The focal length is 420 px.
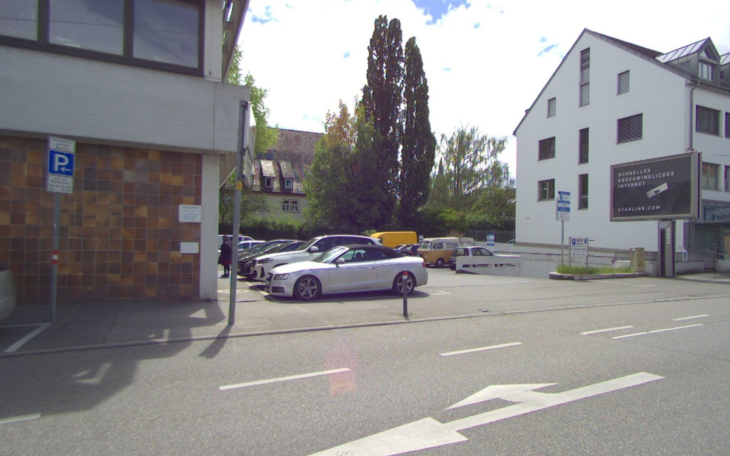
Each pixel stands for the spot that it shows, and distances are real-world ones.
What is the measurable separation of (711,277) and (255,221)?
111ft

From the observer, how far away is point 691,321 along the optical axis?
7.98 metres

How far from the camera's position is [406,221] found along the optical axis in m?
53.5

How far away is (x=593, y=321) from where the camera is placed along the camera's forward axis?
793 cm

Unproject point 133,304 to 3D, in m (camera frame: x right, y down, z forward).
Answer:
(-4.99, 1.58, 8.85)

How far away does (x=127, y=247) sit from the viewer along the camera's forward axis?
9.26 m

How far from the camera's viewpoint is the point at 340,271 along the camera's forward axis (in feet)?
35.3

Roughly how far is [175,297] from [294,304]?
282 cm

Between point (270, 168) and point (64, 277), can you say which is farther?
point (270, 168)

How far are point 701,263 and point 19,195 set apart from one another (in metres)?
29.7

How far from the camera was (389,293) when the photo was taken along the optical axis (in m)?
11.3

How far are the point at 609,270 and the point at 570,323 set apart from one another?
1256 cm

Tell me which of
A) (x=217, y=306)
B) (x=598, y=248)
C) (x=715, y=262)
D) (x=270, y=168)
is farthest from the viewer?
(x=270, y=168)

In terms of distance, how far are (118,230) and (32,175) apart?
191cm

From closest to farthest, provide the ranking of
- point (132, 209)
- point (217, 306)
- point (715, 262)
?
1. point (217, 306)
2. point (132, 209)
3. point (715, 262)

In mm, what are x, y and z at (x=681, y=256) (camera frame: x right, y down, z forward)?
(16005, 1390, 21450)

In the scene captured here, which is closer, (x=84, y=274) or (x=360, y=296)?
(x=84, y=274)

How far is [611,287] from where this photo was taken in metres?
13.6

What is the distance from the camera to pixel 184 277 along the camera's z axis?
9765mm

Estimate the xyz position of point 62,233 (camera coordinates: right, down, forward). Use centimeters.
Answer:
(-645, 11, 876)

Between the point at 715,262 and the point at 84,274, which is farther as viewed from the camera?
the point at 715,262

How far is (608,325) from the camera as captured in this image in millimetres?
7529

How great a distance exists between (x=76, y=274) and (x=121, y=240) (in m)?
1.08
